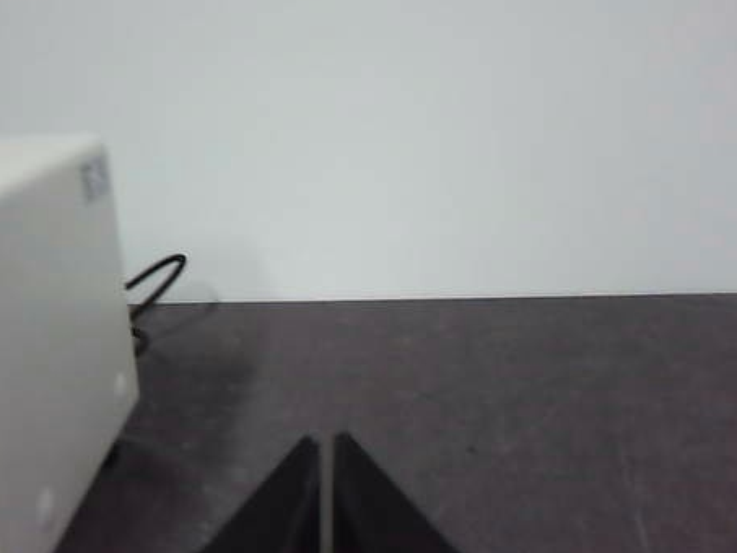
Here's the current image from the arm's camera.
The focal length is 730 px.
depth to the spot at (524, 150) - 27.7 in
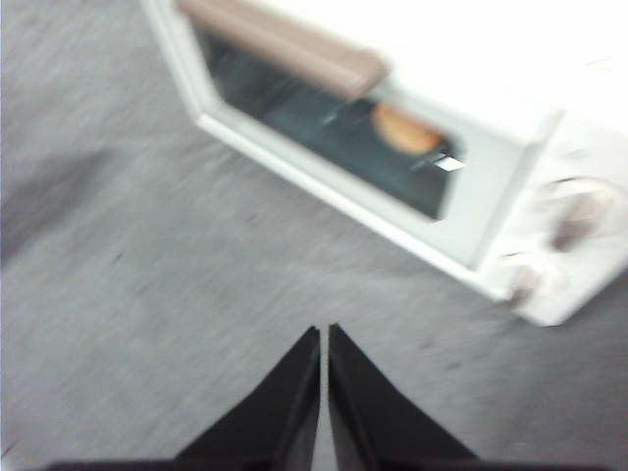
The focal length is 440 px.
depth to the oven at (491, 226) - 10.5 in
